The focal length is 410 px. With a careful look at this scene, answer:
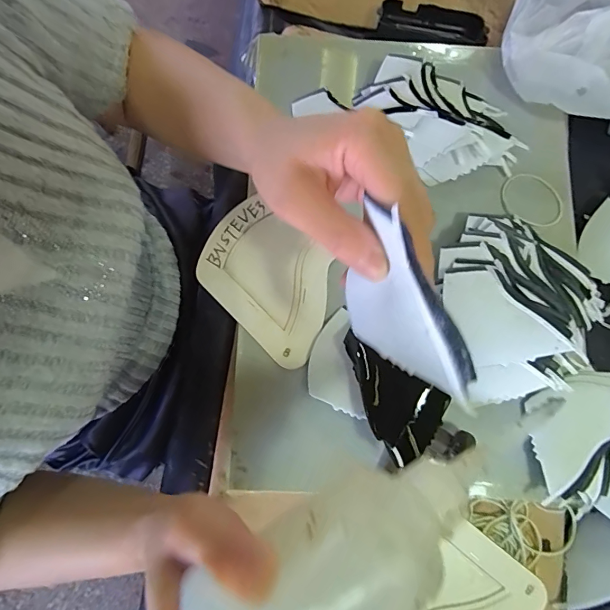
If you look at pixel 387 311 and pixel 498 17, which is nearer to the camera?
pixel 387 311

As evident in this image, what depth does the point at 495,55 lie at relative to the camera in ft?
1.278

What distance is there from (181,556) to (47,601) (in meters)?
1.228

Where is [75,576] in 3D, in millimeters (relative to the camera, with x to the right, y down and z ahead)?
(-150, 178, 267)

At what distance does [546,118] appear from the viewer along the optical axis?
0.379 m

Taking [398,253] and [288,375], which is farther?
[288,375]

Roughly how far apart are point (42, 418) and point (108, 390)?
183 mm

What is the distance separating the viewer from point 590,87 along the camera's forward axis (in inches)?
12.69

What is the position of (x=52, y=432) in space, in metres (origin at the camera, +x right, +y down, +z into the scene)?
(-0.153, 0.077, 0.247)

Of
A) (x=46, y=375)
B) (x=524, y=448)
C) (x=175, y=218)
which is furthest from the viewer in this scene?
(x=175, y=218)

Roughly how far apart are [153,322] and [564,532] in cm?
41.9

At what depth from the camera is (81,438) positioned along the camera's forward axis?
42.0cm

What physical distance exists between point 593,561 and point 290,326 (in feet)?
0.978

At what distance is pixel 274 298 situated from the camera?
13.23 inches

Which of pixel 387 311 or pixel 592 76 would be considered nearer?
pixel 387 311

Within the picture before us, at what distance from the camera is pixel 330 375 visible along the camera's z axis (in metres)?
0.313

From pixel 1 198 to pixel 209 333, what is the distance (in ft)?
0.660

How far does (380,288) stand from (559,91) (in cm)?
28.1

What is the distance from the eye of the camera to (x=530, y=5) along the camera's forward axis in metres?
0.357

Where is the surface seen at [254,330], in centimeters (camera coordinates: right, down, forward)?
(-4.1, 2.0, 33.0)

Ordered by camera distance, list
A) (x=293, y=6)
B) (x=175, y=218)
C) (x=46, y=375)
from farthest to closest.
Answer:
1. (x=175, y=218)
2. (x=293, y=6)
3. (x=46, y=375)

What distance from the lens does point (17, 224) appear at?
0.212m

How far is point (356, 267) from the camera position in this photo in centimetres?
19.9
